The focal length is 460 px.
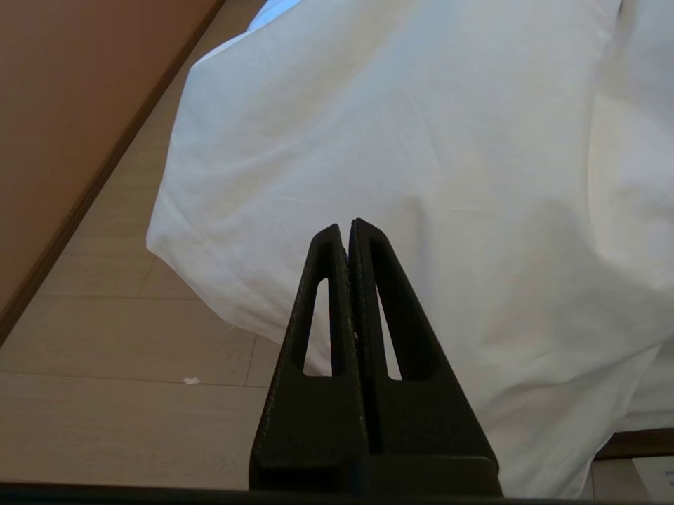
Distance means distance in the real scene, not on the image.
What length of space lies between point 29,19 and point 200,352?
88.2cm

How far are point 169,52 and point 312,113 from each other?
65.77 inches

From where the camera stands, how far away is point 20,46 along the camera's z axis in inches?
39.36

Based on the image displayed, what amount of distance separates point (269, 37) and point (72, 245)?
1001 mm

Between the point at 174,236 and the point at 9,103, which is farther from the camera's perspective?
the point at 9,103

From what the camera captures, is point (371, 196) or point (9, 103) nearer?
point (371, 196)

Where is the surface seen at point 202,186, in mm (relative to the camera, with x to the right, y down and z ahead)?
(-102, -50, 341)

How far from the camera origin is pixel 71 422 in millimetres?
800

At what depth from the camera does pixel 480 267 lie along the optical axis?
276 mm

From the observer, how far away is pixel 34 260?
1043 mm

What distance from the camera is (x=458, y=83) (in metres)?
0.25

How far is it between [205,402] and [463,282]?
66.1 centimetres

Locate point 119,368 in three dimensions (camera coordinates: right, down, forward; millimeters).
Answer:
(-428, 228, 868)

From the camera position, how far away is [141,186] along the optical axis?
123.6 cm

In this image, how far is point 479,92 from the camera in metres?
0.24

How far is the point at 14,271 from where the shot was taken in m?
0.98

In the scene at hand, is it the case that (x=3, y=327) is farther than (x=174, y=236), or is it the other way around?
(x=3, y=327)

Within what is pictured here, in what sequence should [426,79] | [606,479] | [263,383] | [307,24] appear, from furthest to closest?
[263,383] > [606,479] > [307,24] > [426,79]

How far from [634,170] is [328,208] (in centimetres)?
16.7

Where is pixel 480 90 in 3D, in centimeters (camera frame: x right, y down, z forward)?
(7.4, -8.4, 24.5)

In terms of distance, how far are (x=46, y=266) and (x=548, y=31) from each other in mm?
1167

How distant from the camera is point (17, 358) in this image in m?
0.90

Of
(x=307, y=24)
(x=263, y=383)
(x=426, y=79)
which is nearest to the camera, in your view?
(x=426, y=79)
